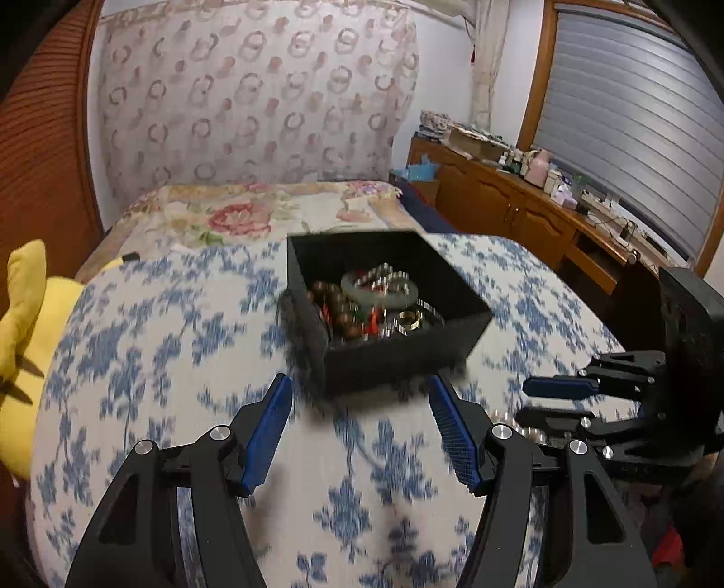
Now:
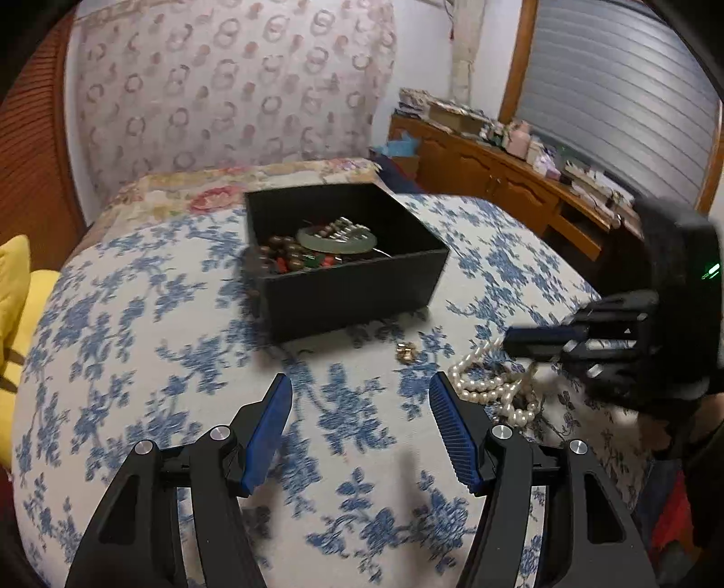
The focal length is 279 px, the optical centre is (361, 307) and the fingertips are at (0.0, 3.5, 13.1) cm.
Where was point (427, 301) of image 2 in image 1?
[466, 357]
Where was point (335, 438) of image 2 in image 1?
[385, 491]
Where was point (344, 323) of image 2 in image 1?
[390, 378]
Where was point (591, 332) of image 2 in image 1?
[604, 387]
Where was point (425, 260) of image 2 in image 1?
[472, 324]
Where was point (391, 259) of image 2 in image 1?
[444, 326]
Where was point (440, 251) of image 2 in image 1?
[487, 315]
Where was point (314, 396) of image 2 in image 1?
[364, 452]
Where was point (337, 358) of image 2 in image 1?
[384, 415]
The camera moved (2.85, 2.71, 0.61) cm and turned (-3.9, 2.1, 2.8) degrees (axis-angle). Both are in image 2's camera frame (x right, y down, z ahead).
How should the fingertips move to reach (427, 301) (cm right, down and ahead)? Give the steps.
Same point in image 1: (466, 357)
Lens distortion: too large to triangulate
Depth ≈ 21.9 cm
Right of the camera = (x - centre x) · depth / focal length = (427 - 361) · 21.9 / 279 = 5.2 cm
Down from the camera = (y - centre y) · depth / focal length = (301 - 307) · 21.9 / 279 = -0.5 cm
From the fingertips = (right, down, depth) - fingertips = (5.2, -0.5, 21.9) - (0.0, 3.5, 13.1) = (5.2, -4.0, 8.8) cm
Between the fingers? no
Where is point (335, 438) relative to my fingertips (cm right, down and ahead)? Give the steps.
Same point in image 1: (385, 491)
Lens distortion: too large to triangulate
Depth ≈ 14.1 cm
Right of the camera ≈ -1.5 cm
Down from the camera ≈ 7.2 cm
From the fingertips = (right, down, depth) - fingertips = (-1.5, 7.2, 14.1) - (0.0, 3.5, 13.1) = (-1.5, 3.7, 1.0) cm
Between the fingers? no
